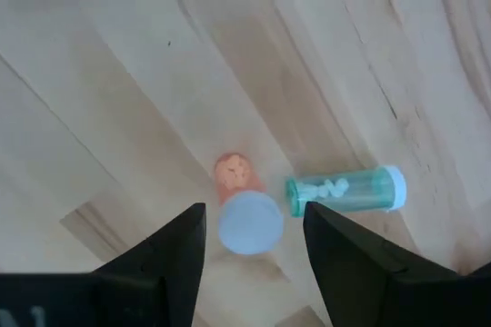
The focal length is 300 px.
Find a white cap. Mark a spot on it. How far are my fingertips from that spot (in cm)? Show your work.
Where the fingertips would meet: pixel (257, 215), depth ≈ 10.9 cm
White cap: pixel (395, 173), depth ≈ 16.5 cm
Forward = object depth − fingertip depth = 16.5 − 10.9 = 5.6 cm
Right of the fingertips ≈ 8.3 cm
Down from the fingertips ≈ -1.4 cm
Distance = √(forward² + right² + down²) = √(5.6² + 8.3² + (-1.4)²) = 10.1 cm
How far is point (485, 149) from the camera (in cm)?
18.8
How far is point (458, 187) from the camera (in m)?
0.196
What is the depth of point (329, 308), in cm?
8.5
